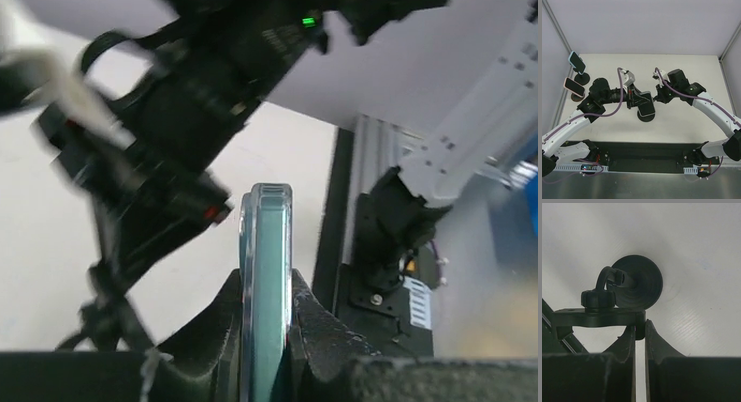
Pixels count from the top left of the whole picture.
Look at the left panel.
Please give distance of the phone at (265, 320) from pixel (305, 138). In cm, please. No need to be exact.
About 64 cm
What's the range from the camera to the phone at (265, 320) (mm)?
About 94 mm
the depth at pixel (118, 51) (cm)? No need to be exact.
About 74 cm
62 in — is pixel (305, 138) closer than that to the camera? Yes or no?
Yes
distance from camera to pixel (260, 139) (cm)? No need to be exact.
About 69 cm
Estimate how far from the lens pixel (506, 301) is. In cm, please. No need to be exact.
About 60 cm
